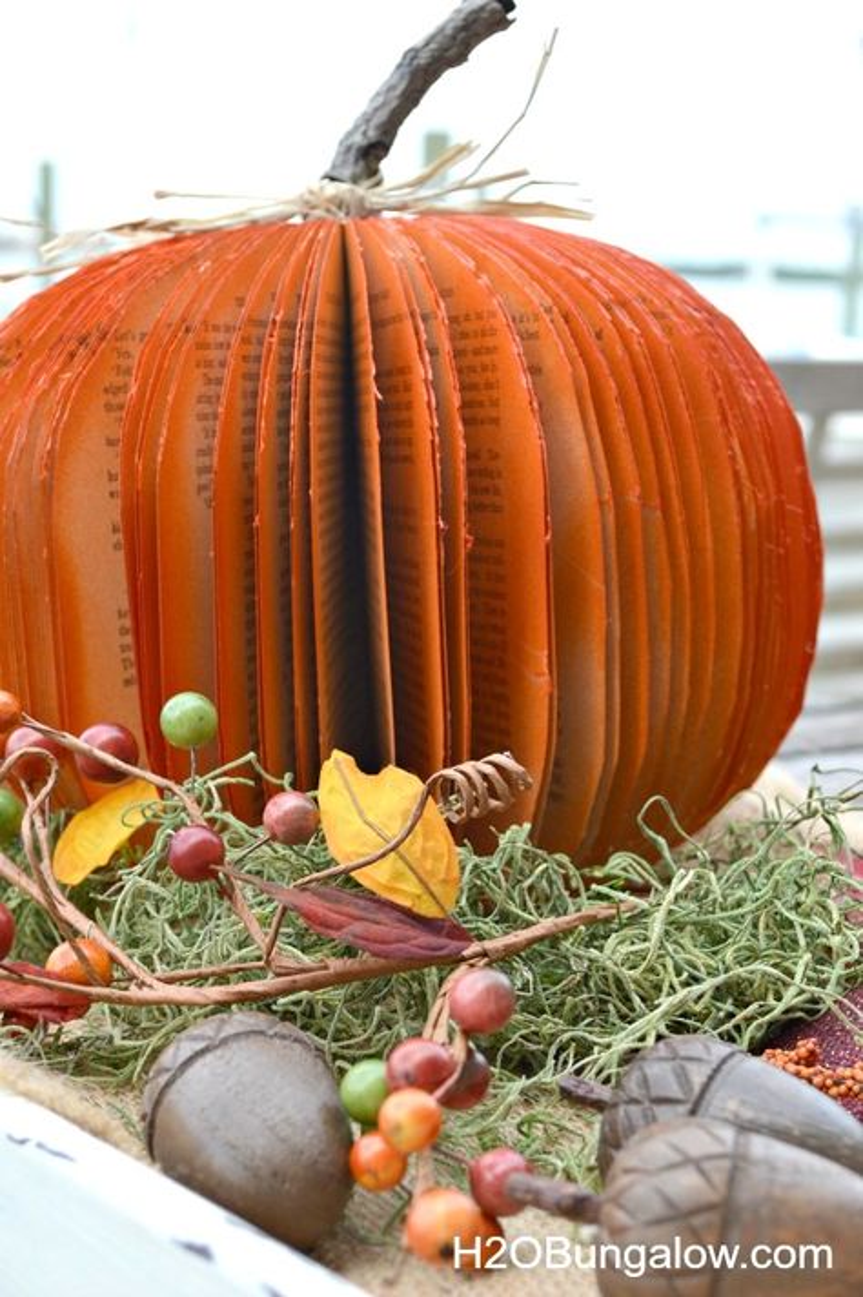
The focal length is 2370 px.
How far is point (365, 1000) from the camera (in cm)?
54.1
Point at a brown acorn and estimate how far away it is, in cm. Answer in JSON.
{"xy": [252, 1124], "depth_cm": 45.9}
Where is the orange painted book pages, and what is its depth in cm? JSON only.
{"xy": [568, 529], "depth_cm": 60.6}
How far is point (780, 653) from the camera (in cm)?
66.1
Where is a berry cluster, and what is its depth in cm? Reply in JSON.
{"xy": [421, 1124], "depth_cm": 43.1}
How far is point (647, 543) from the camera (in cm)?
61.6
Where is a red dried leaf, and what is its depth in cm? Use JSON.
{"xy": [372, 922], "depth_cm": 50.4}
